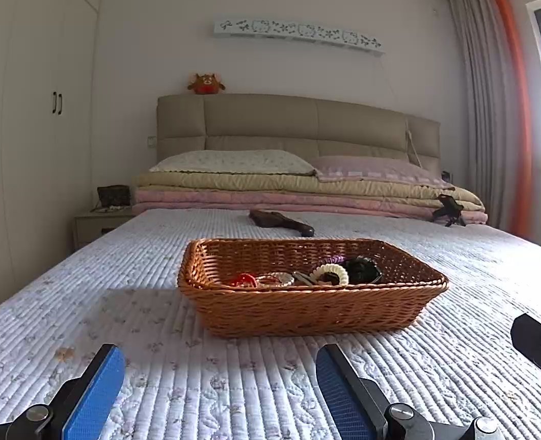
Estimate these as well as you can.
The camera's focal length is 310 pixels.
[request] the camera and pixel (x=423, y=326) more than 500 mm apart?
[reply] No
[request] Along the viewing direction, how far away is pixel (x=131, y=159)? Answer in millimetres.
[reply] Around 1881 mm
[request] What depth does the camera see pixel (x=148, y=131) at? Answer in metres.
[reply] Around 1.864 m
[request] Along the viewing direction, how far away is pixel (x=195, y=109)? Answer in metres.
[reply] Around 1.742 m
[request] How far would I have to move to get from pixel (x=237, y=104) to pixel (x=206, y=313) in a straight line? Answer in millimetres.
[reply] Around 1690 mm
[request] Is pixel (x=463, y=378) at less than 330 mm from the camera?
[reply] Yes
